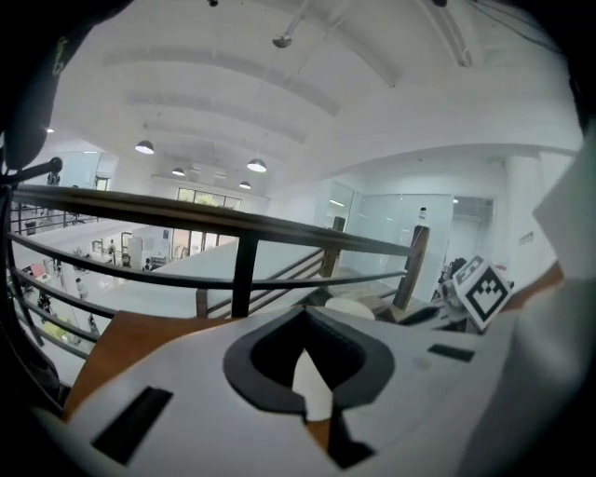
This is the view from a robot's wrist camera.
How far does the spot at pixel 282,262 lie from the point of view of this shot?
About 2.22 m.
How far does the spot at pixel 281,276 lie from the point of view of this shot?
About 2.21 m.
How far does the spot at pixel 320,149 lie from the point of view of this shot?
About 3.07 m.
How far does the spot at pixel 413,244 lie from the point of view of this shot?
About 1.30 m.
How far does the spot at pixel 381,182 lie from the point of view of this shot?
About 3.59 m.
